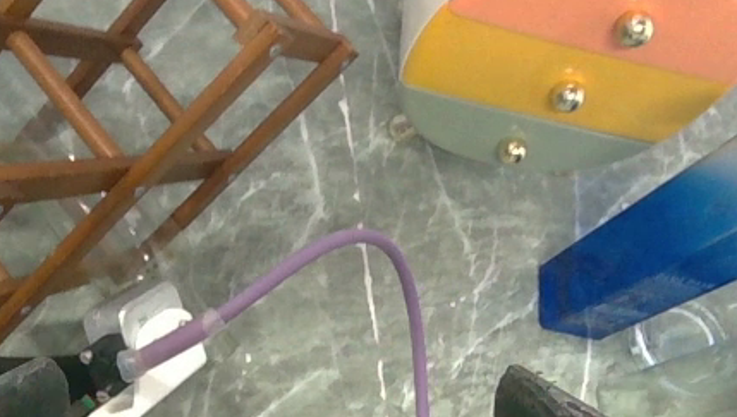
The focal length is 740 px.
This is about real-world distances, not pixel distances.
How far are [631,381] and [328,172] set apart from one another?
306mm

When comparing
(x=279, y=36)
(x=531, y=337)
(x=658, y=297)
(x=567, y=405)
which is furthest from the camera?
(x=531, y=337)

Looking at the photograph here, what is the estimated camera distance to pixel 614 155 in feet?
2.057

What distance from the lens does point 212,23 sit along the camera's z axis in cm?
64.2

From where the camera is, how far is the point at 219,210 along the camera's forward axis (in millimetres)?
570

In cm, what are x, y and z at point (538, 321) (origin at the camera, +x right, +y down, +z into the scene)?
(13.9, 9.5, 62.1)

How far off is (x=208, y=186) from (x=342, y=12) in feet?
0.895

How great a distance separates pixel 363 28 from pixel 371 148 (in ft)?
0.406

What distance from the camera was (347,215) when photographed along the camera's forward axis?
60.5cm

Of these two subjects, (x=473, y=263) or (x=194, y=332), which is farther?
(x=473, y=263)

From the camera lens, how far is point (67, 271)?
0.418m

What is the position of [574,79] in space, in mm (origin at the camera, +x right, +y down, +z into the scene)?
(142, -88, 539)

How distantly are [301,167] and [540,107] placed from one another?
19.0 centimetres

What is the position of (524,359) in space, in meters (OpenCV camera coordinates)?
(0.125, 0.123, 0.602)

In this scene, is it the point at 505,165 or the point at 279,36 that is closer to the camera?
the point at 279,36

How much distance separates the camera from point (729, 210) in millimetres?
451

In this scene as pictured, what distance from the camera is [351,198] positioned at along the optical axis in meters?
0.613

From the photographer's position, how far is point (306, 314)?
21.97 inches

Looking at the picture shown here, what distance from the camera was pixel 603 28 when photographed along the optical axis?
494 millimetres

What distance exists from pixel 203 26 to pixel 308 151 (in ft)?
0.466

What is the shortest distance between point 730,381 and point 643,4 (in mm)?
271

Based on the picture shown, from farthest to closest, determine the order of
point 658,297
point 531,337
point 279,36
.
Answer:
point 531,337, point 658,297, point 279,36

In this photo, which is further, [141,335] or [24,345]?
[24,345]
